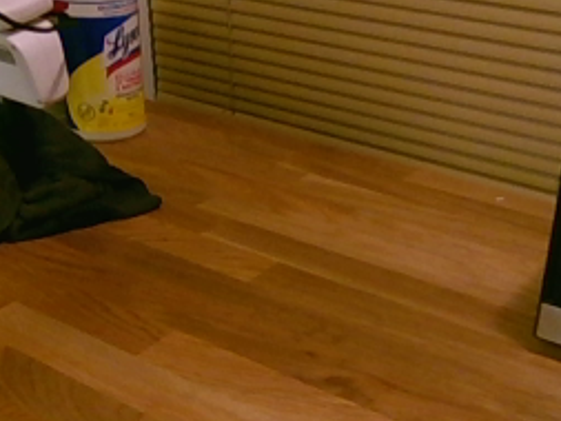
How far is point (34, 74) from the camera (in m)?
0.801
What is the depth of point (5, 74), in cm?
83.0
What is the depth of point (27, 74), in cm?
80.2
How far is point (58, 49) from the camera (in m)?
0.816
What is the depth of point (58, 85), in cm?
82.6
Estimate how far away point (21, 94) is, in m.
0.832
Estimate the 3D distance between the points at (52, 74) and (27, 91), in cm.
3.0
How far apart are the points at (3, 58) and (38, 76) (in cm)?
4.8
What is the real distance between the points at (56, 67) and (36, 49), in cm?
2.6
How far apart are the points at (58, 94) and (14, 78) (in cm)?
4.3
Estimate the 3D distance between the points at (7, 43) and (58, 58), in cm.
4.9
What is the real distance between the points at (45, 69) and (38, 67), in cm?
0.8
